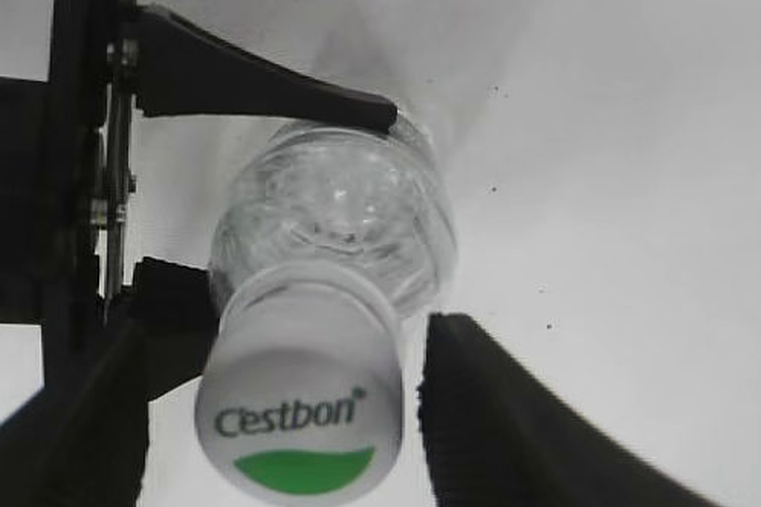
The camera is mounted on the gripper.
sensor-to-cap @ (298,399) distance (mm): 107
